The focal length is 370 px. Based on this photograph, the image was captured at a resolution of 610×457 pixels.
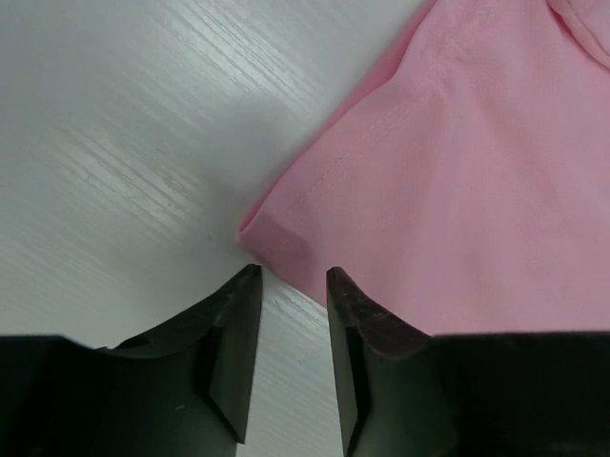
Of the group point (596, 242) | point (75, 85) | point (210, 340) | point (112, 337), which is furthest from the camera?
point (596, 242)

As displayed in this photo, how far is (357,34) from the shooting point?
14.0 cm

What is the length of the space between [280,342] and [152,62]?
12.5 centimetres

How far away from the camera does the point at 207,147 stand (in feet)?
0.468

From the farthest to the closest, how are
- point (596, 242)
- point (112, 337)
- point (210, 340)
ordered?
point (596, 242) → point (112, 337) → point (210, 340)

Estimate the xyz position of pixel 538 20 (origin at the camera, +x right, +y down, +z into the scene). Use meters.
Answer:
(0.090, -0.084, 0.144)

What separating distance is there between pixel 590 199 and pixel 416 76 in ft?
0.350

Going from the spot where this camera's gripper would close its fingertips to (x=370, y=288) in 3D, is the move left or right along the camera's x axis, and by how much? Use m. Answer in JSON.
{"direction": "right", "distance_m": 0.034}

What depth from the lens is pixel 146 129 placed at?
0.138m

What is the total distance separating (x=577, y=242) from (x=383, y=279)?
99mm

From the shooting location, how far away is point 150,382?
4.8 centimetres

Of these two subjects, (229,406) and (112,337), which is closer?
(229,406)

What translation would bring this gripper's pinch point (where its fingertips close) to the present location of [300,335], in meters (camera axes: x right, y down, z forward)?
(0.003, 0.031, 0.022)

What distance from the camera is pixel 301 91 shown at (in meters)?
0.142

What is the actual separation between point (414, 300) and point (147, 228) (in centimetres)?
12.1

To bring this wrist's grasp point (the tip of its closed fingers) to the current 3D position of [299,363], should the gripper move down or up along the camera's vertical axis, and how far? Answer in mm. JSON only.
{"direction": "down", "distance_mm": 45}

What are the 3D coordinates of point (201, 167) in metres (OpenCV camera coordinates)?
(-0.041, -0.026, 0.144)

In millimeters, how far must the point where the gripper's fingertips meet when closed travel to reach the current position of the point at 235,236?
29

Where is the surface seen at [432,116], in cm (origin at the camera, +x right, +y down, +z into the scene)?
(5.0, -4.7, 15.0)

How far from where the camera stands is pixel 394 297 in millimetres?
172

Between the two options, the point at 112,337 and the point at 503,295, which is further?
the point at 503,295

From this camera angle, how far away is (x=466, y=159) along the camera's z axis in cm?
15.9

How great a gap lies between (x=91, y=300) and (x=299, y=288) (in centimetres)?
8.6

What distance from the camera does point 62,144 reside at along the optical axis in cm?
13.4

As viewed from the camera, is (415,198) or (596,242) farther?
(596,242)

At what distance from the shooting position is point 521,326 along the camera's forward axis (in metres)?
0.189

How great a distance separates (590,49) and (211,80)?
6.05 inches
